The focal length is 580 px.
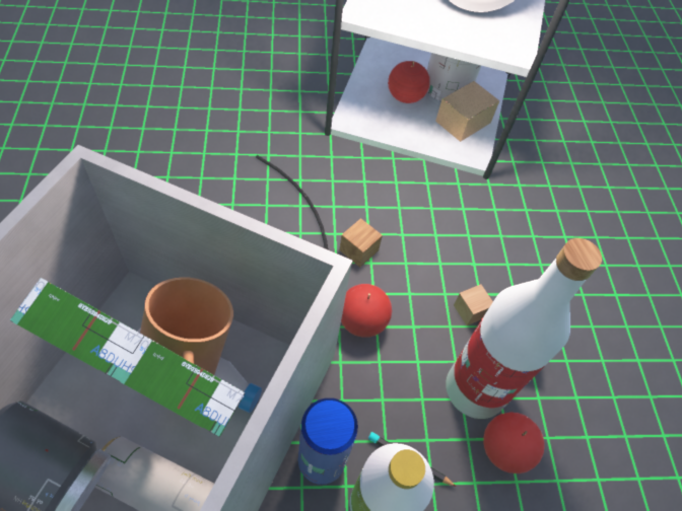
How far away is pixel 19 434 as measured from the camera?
1.645 feet

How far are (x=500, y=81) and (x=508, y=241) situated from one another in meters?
0.33

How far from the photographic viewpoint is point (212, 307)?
613 mm

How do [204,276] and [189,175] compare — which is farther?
[189,175]

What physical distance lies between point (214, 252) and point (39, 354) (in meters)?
0.23

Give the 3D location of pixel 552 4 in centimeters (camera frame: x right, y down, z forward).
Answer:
(42.5, -50.4, 117.0)

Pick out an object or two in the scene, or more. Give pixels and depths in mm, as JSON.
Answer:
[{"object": "can", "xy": [150, 480], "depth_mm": 571}, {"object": "box", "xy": [467, 111], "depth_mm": 889}, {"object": "block", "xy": [360, 242], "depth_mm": 767}, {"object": "mug", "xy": [189, 319], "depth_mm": 634}]

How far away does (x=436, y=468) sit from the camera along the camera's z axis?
25.78 inches

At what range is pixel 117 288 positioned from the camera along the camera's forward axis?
0.74m

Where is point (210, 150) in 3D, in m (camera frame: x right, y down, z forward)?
(-0.198, -0.159, 0.883)

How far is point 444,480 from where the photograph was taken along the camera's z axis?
64.1 cm

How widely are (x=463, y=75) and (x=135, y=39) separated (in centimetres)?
56.2

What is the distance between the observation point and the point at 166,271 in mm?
700

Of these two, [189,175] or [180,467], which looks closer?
[180,467]

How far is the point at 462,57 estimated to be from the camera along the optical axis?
74.4 cm

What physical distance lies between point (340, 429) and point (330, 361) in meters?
0.17

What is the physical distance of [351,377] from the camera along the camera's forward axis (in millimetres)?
705

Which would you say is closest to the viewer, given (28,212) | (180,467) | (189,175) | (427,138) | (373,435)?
(28,212)
